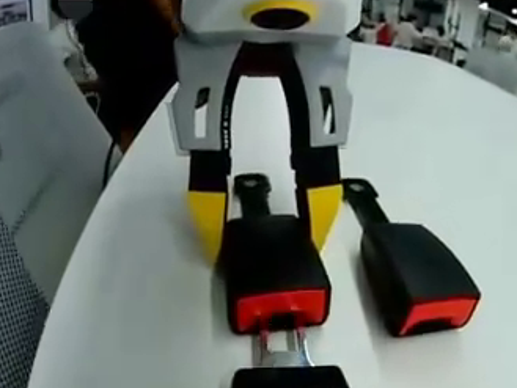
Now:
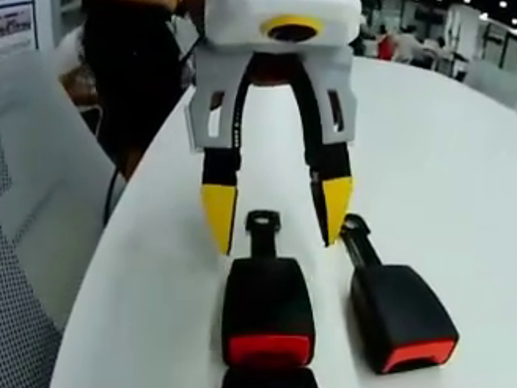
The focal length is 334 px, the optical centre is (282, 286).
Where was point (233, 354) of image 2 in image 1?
[240, 318]
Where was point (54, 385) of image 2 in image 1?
[44, 357]
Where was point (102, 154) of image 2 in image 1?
[102, 129]
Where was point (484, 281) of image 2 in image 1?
[497, 249]
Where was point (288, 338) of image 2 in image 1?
[301, 293]
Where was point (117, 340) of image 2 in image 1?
[112, 307]
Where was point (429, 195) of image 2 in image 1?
[436, 167]
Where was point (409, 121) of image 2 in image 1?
[411, 102]
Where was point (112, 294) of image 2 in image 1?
[109, 262]
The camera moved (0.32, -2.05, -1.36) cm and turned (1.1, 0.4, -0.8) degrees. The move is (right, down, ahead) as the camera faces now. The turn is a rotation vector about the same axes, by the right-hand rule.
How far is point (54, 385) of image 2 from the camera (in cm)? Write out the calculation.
Same point in image 1: (44, 357)
Lens distortion: too large to triangulate
Depth by eye ≈ 17.0 cm
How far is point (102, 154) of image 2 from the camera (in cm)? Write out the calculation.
Same point in image 1: (102, 129)
Lens distortion: too large to triangulate
Depth by eye ≈ 31.2 cm
